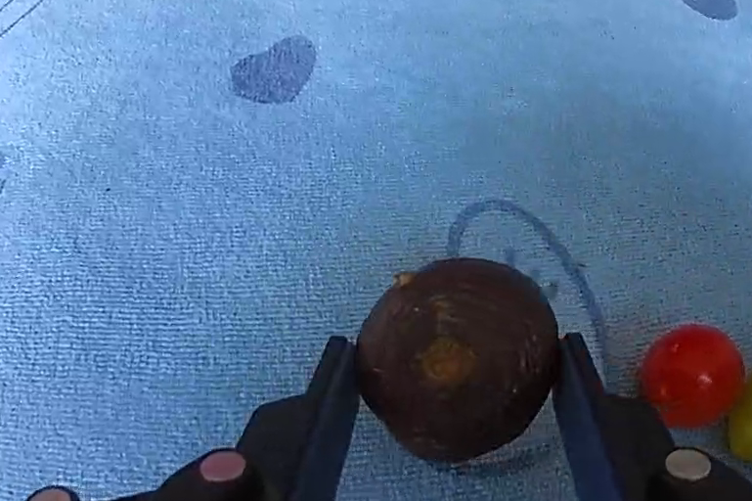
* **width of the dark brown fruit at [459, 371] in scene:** 4 centimeters.
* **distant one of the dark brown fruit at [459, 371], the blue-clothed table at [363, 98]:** The blue-clothed table.
